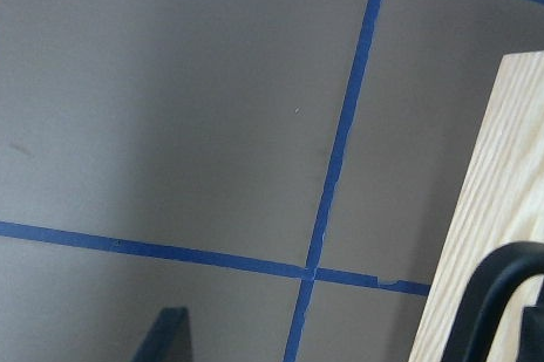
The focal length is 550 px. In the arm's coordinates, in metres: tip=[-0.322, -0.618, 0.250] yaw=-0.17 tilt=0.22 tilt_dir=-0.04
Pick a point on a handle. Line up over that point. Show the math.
Handle: at (494, 308)
Where the gripper would land: (264, 186)
Error right in the image ≈ 0.038 m
Error up in the image ≈ 0.005 m, ignoring height (the point only appears below the landing spot because of the viewpoint)
Image right, in the arm's axes = (cos(yaw), sin(yaw)) = (cos(-0.17), sin(-0.17)) = (0.986, -0.169)
Image up, in the arm's axes = (-sin(yaw), cos(yaw)) = (0.169, 0.986)
Move = error right × image right + error up × image up = 0.038 × (0.986, -0.169) + 0.005 × (0.169, 0.986) = (0.038, -0.001) m
Target = tip + move = (-0.322, -0.618) + (0.038, -0.001) = (-0.284, -0.619) m
Length of the move = √(0.038² + (-0.001)²) = 0.038 m
Already lined up (within 0.02 m)? 0.038 ≥ 0.02, so no
